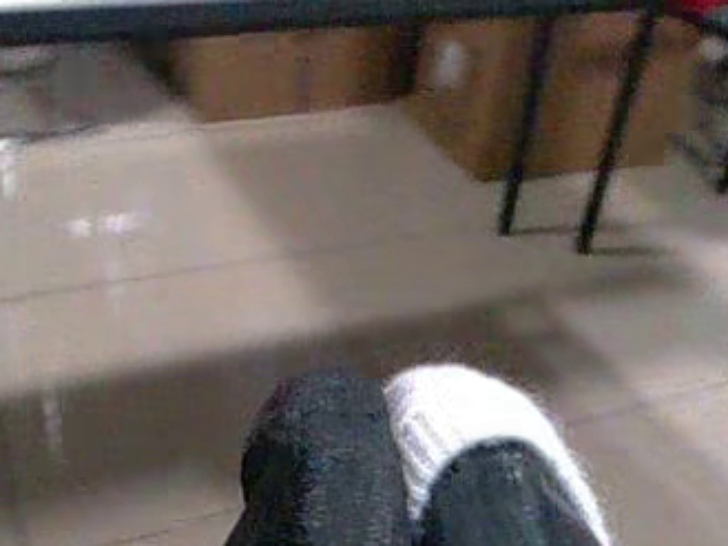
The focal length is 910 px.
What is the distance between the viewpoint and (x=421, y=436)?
79 mm

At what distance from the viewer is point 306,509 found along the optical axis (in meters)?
0.07

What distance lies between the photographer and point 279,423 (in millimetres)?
78

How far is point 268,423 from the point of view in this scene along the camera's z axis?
0.08 m

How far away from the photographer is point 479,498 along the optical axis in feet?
0.23

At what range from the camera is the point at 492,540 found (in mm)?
66

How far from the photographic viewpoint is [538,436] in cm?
7.9

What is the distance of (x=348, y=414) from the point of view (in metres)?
0.08

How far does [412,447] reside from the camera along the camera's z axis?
0.08 meters
